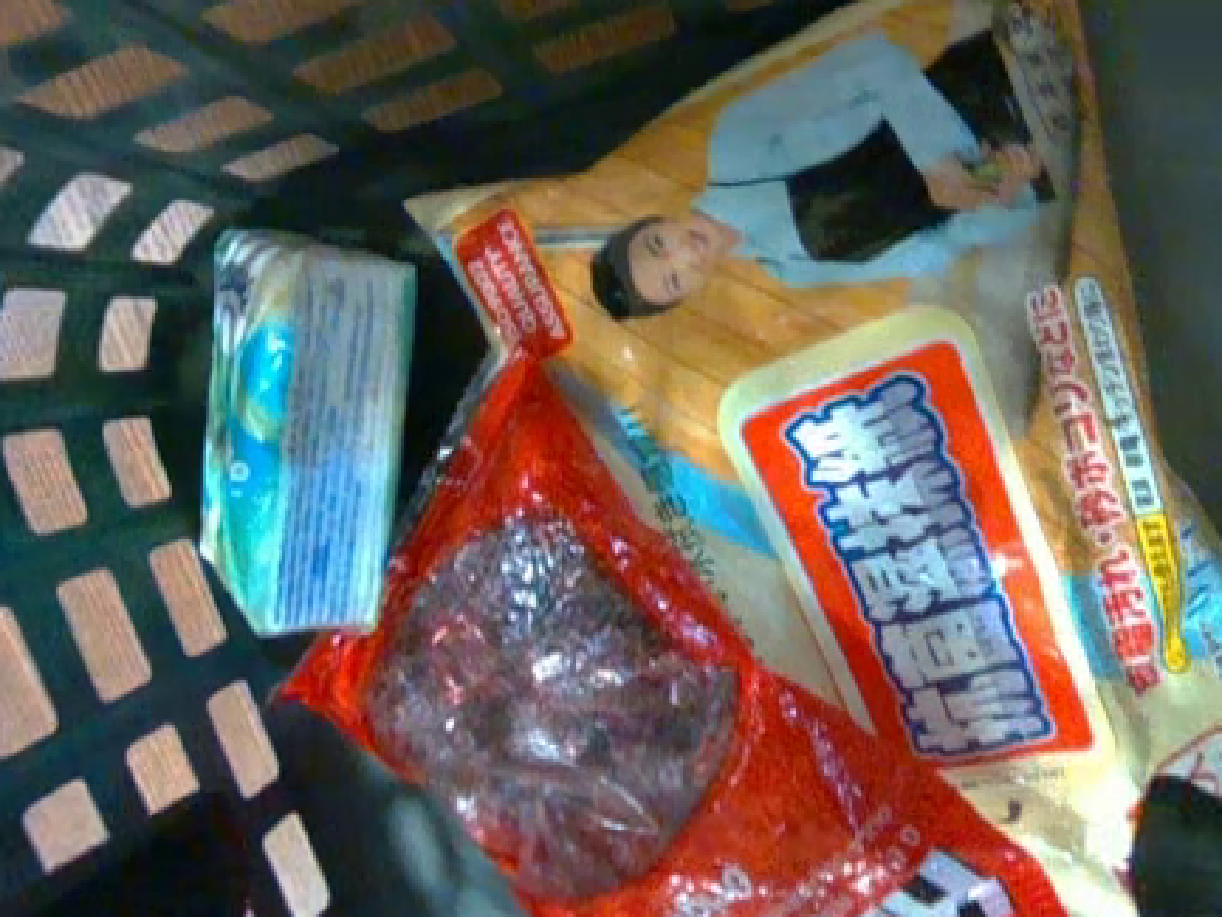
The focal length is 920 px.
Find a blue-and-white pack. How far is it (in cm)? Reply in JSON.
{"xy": [306, 424], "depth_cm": 17.0}
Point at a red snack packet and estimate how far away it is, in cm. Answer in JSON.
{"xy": [642, 746], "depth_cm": 17.4}
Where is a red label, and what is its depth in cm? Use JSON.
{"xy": [921, 481], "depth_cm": 16.9}
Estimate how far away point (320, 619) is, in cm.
18.1
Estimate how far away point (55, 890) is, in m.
0.07
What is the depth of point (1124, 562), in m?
0.17
